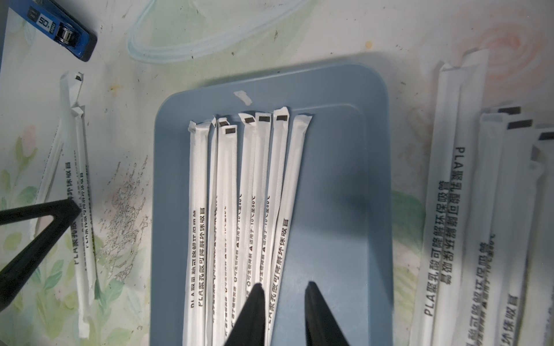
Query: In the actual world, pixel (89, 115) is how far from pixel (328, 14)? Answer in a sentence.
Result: The distance is about 31.9 cm.
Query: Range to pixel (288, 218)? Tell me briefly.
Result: Approximately 17.2 cm.
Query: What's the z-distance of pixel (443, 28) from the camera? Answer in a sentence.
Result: It's about 14.8 cm away.
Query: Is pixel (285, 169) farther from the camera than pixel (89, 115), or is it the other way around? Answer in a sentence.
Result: My answer is pixel (89, 115).
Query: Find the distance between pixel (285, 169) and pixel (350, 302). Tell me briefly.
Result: Approximately 11.5 cm.
